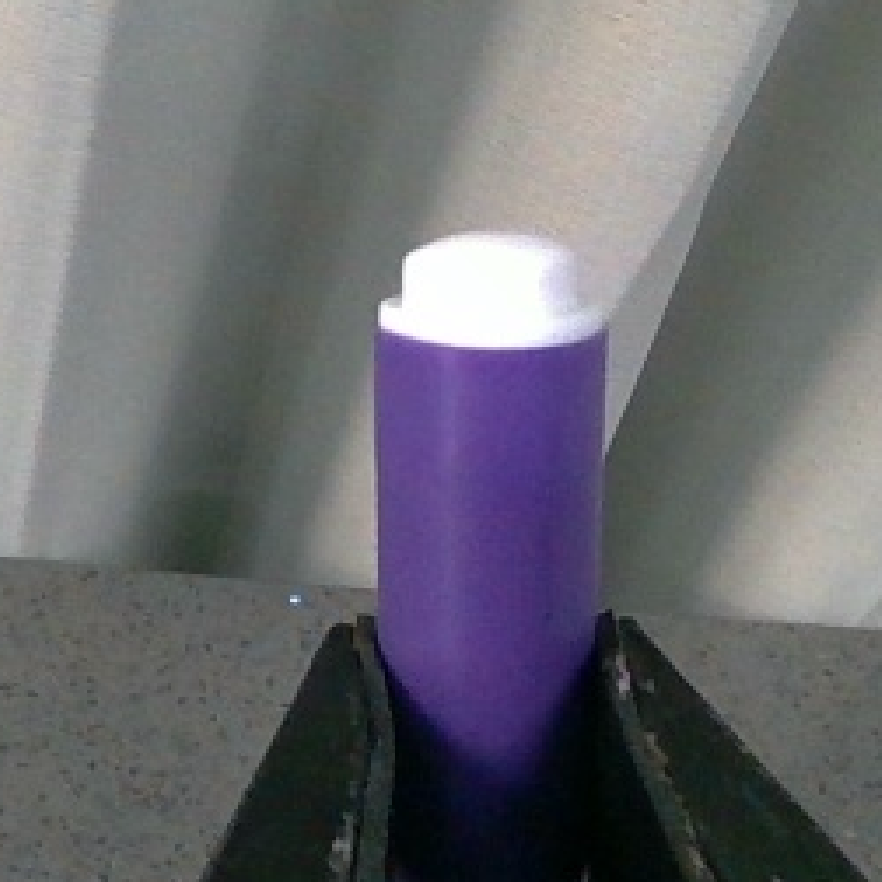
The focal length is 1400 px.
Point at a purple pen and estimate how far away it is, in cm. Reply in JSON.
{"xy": [491, 341], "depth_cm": 8.3}
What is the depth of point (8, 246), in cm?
30.8
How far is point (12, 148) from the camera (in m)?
0.294
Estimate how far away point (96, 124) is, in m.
0.291
